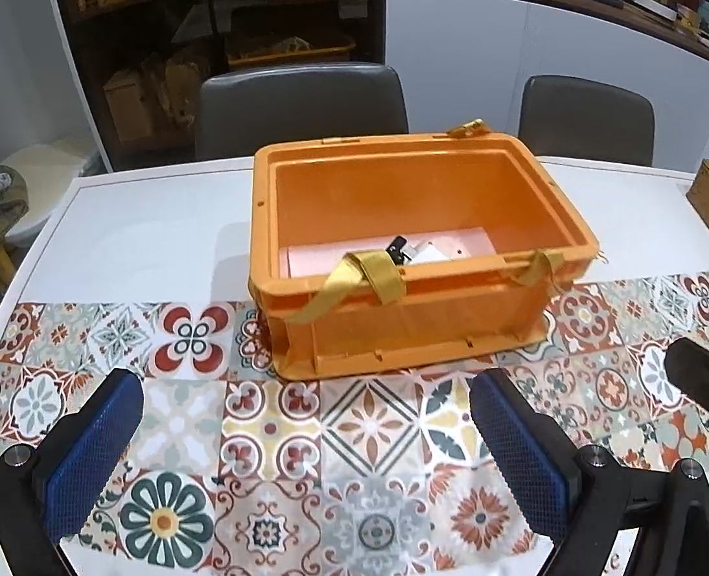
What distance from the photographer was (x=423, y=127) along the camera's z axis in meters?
1.03

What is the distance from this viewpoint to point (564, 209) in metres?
0.34

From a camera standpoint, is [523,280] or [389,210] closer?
[523,280]

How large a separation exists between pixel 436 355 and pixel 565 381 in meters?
0.15

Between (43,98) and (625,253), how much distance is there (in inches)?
72.06

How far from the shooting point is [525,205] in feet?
1.29

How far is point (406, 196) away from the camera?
1.450 ft

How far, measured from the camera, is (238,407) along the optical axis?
0.36 m

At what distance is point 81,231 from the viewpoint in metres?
0.51

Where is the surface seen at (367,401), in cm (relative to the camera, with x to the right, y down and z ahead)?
(1.4, 10.8, 36.9)

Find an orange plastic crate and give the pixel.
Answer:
[415,331]

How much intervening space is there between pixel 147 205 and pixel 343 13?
1.06 metres

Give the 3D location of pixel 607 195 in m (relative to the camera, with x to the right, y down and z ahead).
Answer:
(0.458, -0.153, 0.595)

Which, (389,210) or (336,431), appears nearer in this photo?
(336,431)

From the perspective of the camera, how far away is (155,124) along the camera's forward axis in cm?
107.5

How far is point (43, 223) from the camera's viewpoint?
890 millimetres

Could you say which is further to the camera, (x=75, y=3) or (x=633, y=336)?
(x=75, y=3)

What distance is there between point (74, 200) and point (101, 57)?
2.236 feet
